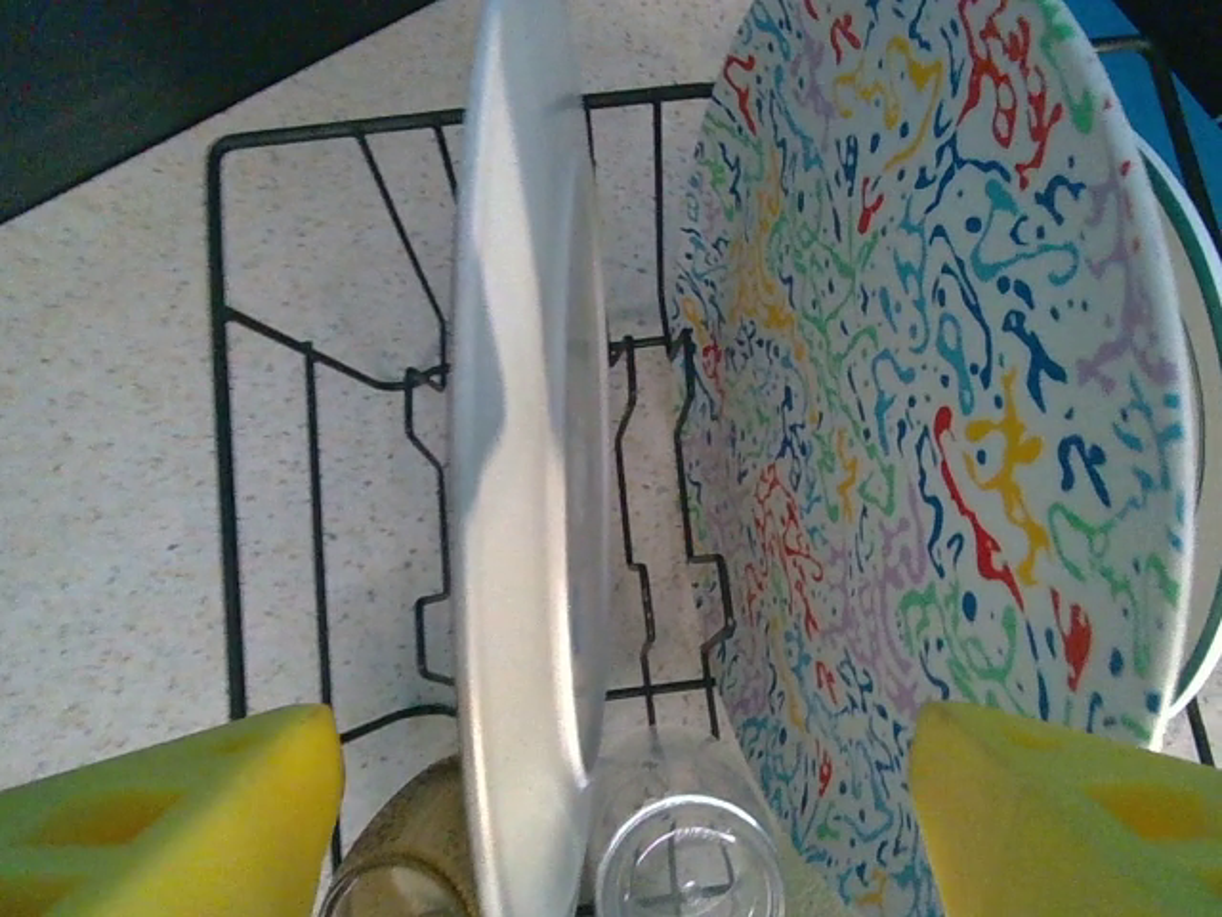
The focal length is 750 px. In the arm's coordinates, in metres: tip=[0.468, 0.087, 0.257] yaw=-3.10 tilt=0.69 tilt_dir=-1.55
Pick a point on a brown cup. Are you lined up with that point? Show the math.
Brown cup: pixel (401, 841)
Spot straight below the gripper: (613, 674)
Gap right in the image ≈ -0.064 m
Gap up in the image ≈ -0.045 m
Image right, in the arm's axes = (cos(yaw), sin(yaw)) = (cos(-3.10), sin(-3.10)) = (-0.999, -0.042)
Image up, in the arm's axes = (-sin(yaw), cos(yaw)) = (0.042, -0.999)
Move = gap right * image right + gap up * image up = -0.064 * (-0.999, -0.042) + (-0.045) * (0.042, -0.999) = (0.062, 0.048) m
Goal = tip + move = (0.468, 0.087) + (0.062, 0.048) = (0.530, 0.135) m
Length of the move = sqrt(0.062^2 + 0.048^2) = 0.078 m
Lined up (within 0.02 m)? 0.078 >= 0.02, so no
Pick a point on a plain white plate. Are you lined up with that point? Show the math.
Plain white plate: pixel (526, 478)
Spot straight below the gripper: (613, 674)
Gap right in the image ≈ -0.014 m
Gap up in the image ≈ 0.036 m
Image right, in the arm's axes = (cos(yaw), sin(yaw)) = (cos(-3.10), sin(-3.10)) = (-0.999, -0.042)
Image up, in the arm's axes = (-sin(yaw), cos(yaw)) = (0.042, -0.999)
Move = gap right * image right + gap up * image up = -0.014 * (-0.999, -0.042) + 0.036 * (0.042, -0.999) = (0.015, -0.035) m
Goal = tip + move = (0.468, 0.087) + (0.015, -0.035) = (0.483, 0.052) m
Length of the move = sqrt(0.015^2 + (-0.035)^2) = 0.038 m
Lined up (within 0.02 m)? 0.038 >= 0.02, so no
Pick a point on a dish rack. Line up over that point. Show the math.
Dish rack: pixel (218, 383)
Spot straight below the gripper: (613, 674)
Gap right in the image ≈ -0.121 m
Gap up in the image ≈ 0.091 m
Image right, in the arm's axes = (cos(yaw), sin(yaw)) = (cos(-3.10), sin(-3.10)) = (-0.999, -0.042)
Image up, in the arm's axes = (-sin(yaw), cos(yaw)) = (0.042, -0.999)
Move = gap right * image right + gap up * image up = -0.121 * (-0.999, -0.042) + 0.091 * (0.042, -0.999) = (0.125, -0.086) m
Goal = tip + move = (0.468, 0.087) + (0.125, -0.086) = (0.593, 0.001) m
Length of the move = sqrt(0.125^2 + (-0.086)^2) = 0.152 m
Lined up to begin with (within 0.02 m)? 0.152 >= 0.02, so no
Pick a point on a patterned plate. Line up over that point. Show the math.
Patterned plate: pixel (917, 383)
Spot straight below the gripper: (613, 674)
Gap right in the image ≈ 0.066 m
Gap up in the image ≈ 0.067 m
Image right, in the arm's axes = (cos(yaw), sin(yaw)) = (cos(-3.10), sin(-3.10)) = (-0.999, -0.042)
Image up, in the arm's axes = (-sin(yaw), cos(yaw)) = (0.042, -0.999)
Move = gap right * image right + gap up * image up = 0.066 * (-0.999, -0.042) + 0.067 * (0.042, -0.999) = (-0.063, -0.070) m
Goal = tip + move = (0.468, 0.087) + (-0.063, -0.070) = (0.405, 0.017) m
Length of the move = sqrt((-0.063)^2 + (-0.070)^2) = 0.094 m
Lined up to begin with (within 0.02 m)? 0.094 >= 0.02, so no
